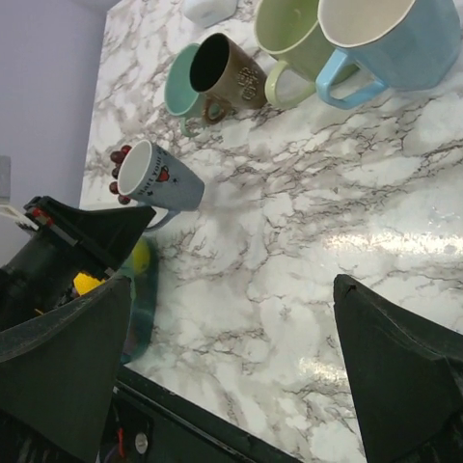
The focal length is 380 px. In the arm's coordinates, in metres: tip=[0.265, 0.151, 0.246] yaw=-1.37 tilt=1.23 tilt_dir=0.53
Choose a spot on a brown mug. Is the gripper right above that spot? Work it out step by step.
Brown mug: at (226, 74)
Spot straight below the gripper: (427, 301)
Error right in the image ≈ -0.146 m
Error up in the image ≈ 0.239 m
Image right, in the arm's axes = (cos(yaw), sin(yaw)) = (cos(-1.37), sin(-1.37)) = (0.199, -0.980)
Image up, in the arm's axes = (-sin(yaw), cos(yaw)) = (0.980, 0.199)
Move = error right * image right + error up * image up = -0.146 * (0.199, -0.980) + 0.239 * (0.980, 0.199) = (0.205, 0.191) m
New position = tip + move = (0.265, 0.151) + (0.205, 0.191) = (0.470, 0.342) m
Distance to move = sqrt(0.205^2 + 0.191^2) = 0.280 m
Lined up (within 0.02 m)? 0.280 >= 0.02, so no
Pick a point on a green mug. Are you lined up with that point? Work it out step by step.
Green mug: at (287, 29)
Spot straight below the gripper: (427, 301)
Error right in the image ≈ -0.088 m
Error up in the image ≈ 0.282 m
Image right, in the arm's axes = (cos(yaw), sin(yaw)) = (cos(-1.37), sin(-1.37)) = (0.199, -0.980)
Image up, in the arm's axes = (-sin(yaw), cos(yaw)) = (0.980, 0.199)
Move = error right * image right + error up * image up = -0.088 * (0.199, -0.980) + 0.282 * (0.980, 0.199) = (0.259, 0.142) m
New position = tip + move = (0.265, 0.151) + (0.259, 0.142) = (0.524, 0.293) m
Distance to move = sqrt(0.259^2 + 0.142^2) = 0.295 m
Lined up (within 0.02 m)? 0.295 >= 0.02, so no
